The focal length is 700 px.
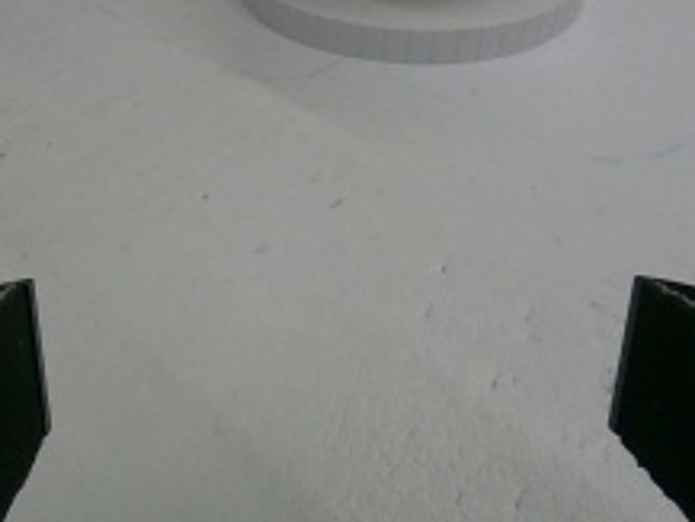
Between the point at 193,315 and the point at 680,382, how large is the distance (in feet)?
0.43

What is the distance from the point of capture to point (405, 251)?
21.7cm

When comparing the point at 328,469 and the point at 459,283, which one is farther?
the point at 459,283

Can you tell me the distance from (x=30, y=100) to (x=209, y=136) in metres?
0.08

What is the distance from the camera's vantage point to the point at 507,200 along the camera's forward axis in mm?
237

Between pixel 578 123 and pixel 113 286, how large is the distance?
0.18 meters

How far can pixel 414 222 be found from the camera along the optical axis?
0.23 meters

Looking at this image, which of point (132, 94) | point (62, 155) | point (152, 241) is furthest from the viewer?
point (132, 94)

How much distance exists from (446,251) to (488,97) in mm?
90

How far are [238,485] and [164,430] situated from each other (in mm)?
24

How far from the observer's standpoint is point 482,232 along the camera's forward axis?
225 millimetres

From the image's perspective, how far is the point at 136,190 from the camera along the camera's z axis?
230 mm

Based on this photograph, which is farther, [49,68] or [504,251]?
[49,68]

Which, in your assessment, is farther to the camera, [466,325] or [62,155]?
[62,155]

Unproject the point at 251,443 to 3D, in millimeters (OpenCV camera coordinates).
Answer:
(-23, 44, 166)

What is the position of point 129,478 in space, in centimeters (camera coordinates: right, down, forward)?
(-5.1, 5.1, 15.7)

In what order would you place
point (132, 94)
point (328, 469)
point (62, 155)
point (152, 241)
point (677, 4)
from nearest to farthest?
point (328, 469)
point (152, 241)
point (62, 155)
point (132, 94)
point (677, 4)

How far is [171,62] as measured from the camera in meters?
0.29

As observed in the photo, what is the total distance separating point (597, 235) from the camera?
22.8 centimetres

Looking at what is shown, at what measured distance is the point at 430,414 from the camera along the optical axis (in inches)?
6.94

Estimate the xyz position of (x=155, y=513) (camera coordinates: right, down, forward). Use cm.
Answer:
(-4.3, 5.7, 15.1)

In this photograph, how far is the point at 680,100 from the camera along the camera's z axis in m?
0.28

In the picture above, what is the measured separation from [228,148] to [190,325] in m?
0.08
